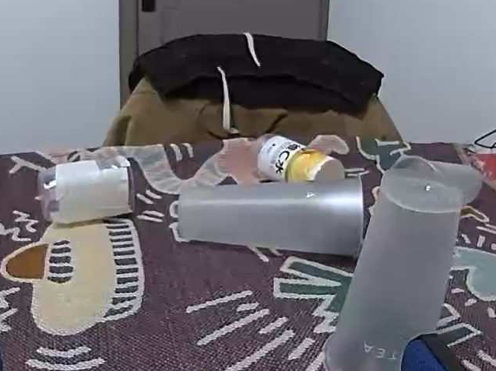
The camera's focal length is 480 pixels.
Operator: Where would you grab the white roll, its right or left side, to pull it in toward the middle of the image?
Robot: Right.
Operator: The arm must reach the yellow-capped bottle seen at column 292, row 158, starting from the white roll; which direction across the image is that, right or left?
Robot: Right.
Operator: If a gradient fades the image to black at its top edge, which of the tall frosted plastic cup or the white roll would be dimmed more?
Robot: The white roll.
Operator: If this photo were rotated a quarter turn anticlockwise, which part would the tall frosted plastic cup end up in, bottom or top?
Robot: Top.
